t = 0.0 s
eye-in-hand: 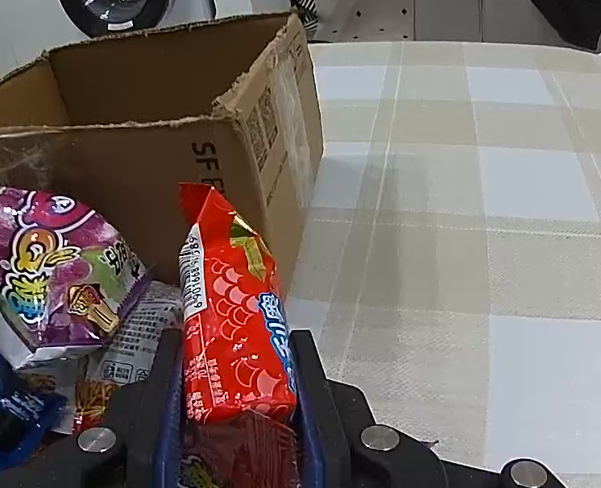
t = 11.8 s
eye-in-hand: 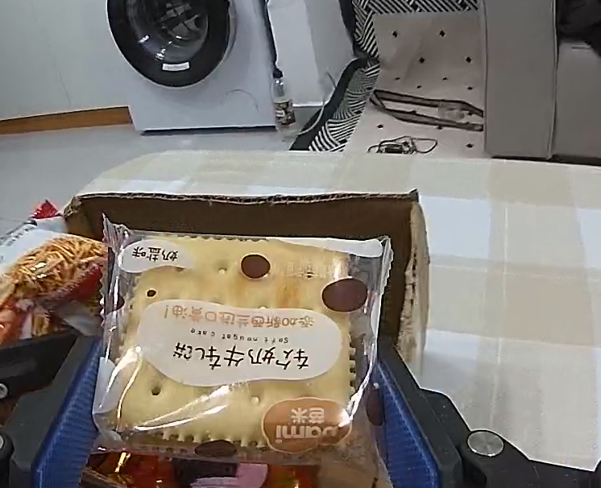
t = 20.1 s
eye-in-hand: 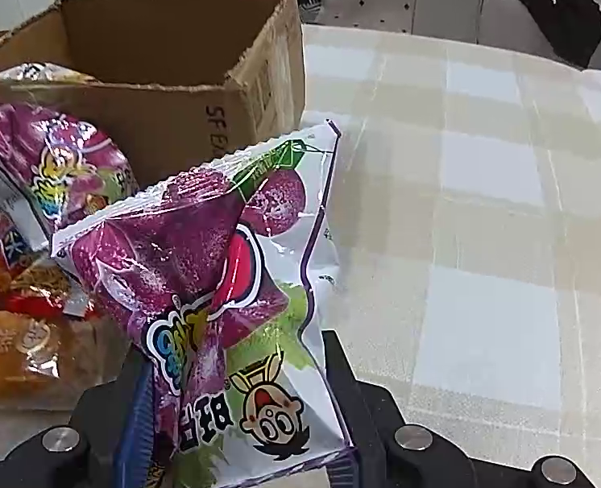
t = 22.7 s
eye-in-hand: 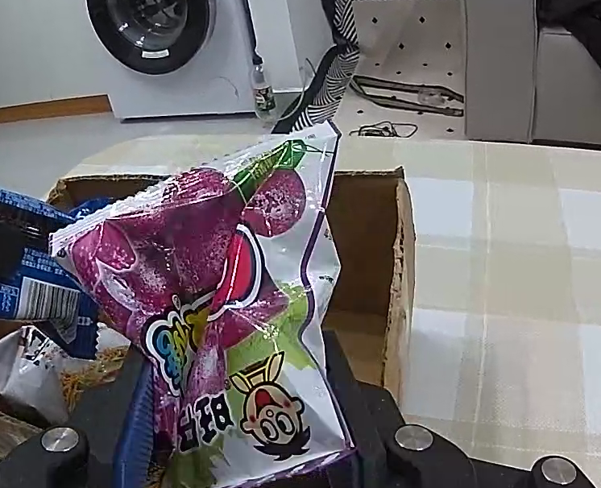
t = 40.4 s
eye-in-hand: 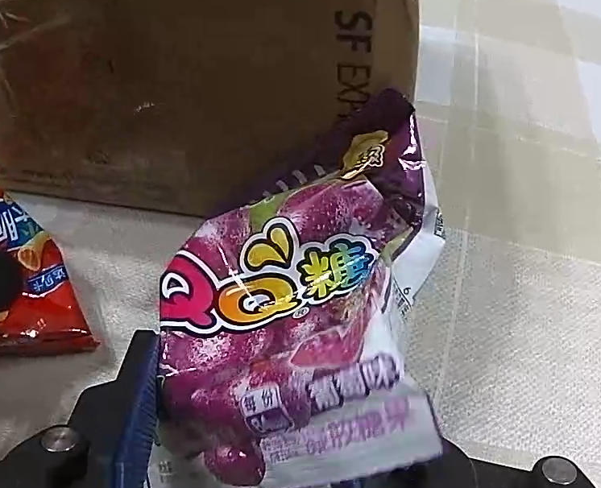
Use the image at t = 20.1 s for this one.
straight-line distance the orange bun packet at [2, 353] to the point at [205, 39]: 27.9 cm.
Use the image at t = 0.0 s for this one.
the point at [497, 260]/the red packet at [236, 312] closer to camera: The red packet at [236, 312].
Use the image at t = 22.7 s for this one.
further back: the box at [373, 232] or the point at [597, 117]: The point at [597, 117].
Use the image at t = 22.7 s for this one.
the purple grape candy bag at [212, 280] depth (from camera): 10.8 cm.
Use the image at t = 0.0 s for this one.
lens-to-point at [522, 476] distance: 6.8 cm.
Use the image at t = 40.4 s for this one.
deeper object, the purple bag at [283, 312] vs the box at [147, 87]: The box.
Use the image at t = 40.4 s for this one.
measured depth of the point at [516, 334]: 16.4 cm.
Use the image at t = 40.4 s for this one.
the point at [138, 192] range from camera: 19.2 cm.
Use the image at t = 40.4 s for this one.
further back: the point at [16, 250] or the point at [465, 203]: The point at [465, 203].
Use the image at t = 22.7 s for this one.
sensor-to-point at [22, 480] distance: 6.2 cm.
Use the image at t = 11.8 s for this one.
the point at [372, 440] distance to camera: 10.7 cm.
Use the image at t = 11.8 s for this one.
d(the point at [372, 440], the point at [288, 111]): 180.1 cm.
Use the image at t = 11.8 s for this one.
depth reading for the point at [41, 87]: 214.9 cm.
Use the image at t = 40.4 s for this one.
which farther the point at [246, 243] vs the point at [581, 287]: The point at [581, 287].
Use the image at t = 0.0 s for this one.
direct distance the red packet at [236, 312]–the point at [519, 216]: 22.6 cm.
